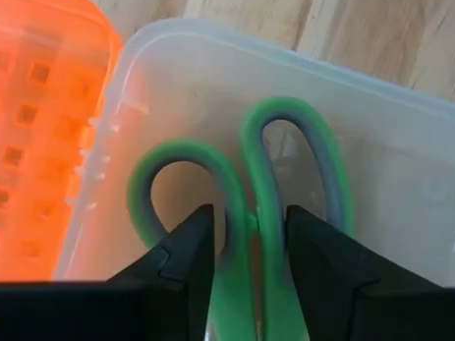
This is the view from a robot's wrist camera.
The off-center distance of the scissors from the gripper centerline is 0.8 centimetres to the left.
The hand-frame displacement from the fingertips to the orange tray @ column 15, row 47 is 9.2 centimetres to the left, 5.7 centimetres up and 3.4 centimetres forward.
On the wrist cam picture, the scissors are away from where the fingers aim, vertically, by 2.2 centimetres down.
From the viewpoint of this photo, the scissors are 9.9 centimetres away.
